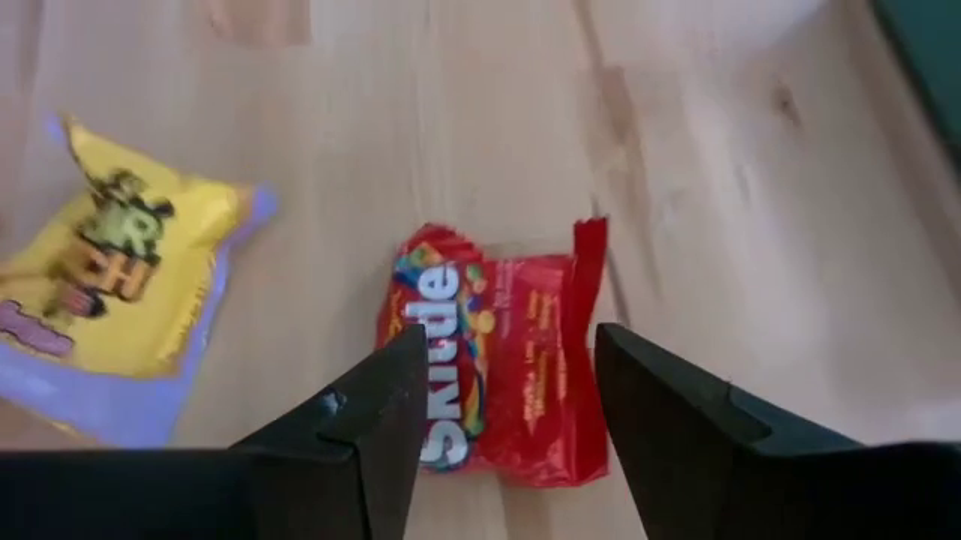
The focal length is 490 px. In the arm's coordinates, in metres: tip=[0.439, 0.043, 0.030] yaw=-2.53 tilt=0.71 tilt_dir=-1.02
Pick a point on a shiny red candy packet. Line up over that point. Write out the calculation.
Shiny red candy packet: at (502, 308)
Spot straight below the gripper: (515, 361)
Offset right in the image ≈ -0.004 m
Offset up in the image ≈ 0.014 m
Image right, in the arm's axes = (cos(yaw), sin(yaw)) = (cos(-2.53), sin(-2.53)) = (-0.819, -0.574)
Image up, in the arm's axes = (-sin(yaw), cos(yaw)) = (0.574, -0.819)
Move = offset right × image right + offset up × image up = -0.004 × (-0.819, -0.574) + 0.014 × (0.574, -0.819) = (0.011, -0.009) m
Target = tip + move = (0.439, 0.043) + (0.011, -0.009) = (0.450, 0.034) m
Length of the move = √(0.011² + (-0.009)²) = 0.014 m
Lined up before moving (within 0.02 m)? 0.014 < 0.02, so yes
